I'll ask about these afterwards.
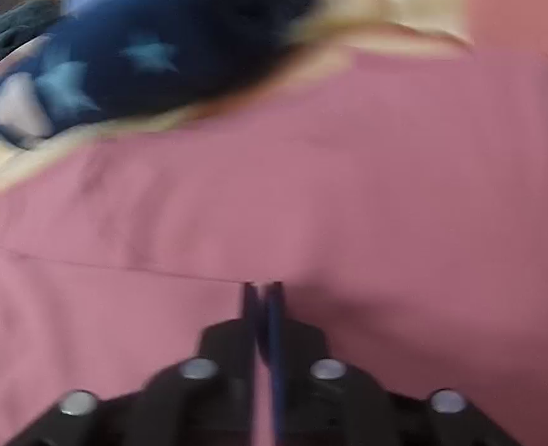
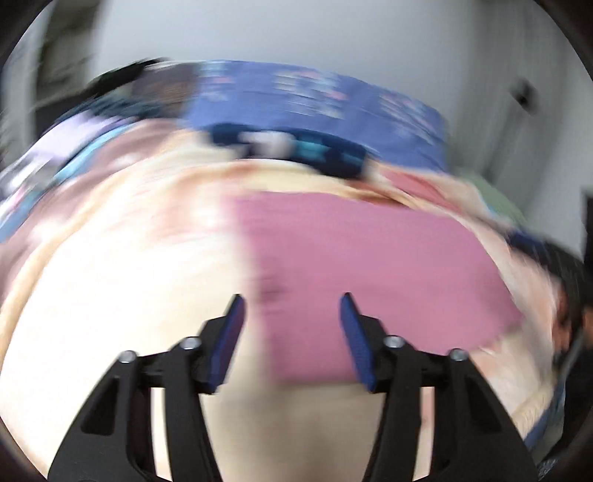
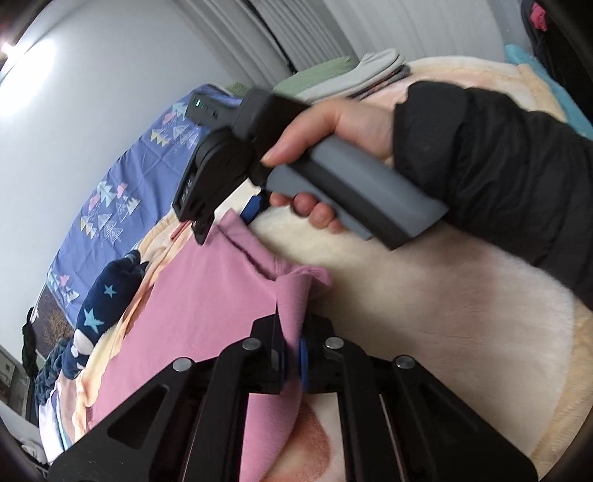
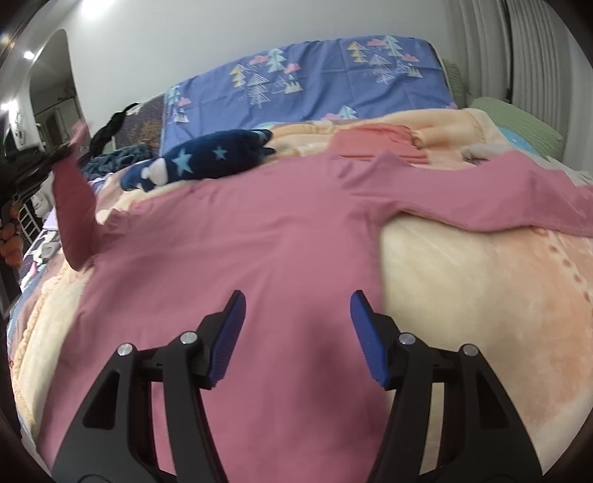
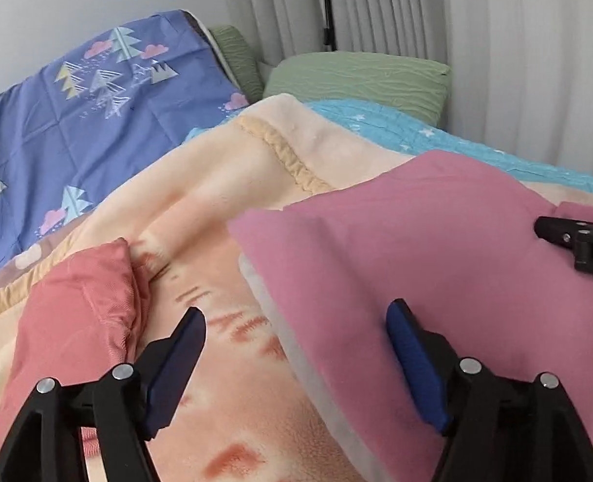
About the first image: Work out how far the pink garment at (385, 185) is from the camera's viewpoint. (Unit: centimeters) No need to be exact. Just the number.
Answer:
14
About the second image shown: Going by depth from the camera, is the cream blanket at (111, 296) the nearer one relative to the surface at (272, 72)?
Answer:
Yes.
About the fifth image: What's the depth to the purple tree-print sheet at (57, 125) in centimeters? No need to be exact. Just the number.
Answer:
56
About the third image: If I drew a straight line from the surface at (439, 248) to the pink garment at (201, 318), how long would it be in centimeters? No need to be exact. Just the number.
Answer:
19
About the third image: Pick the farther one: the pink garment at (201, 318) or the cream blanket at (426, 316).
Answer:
pink garment
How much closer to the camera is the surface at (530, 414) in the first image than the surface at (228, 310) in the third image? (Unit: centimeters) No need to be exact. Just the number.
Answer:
9
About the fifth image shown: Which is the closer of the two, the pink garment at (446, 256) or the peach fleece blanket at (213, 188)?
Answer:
pink garment
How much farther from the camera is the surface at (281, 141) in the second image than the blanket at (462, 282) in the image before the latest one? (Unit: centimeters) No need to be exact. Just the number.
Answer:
30
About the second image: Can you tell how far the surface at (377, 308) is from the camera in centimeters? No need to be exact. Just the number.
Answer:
20
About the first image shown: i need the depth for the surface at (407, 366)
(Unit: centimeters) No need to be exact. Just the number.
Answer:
10
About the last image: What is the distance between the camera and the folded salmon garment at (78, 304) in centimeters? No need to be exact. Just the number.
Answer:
24
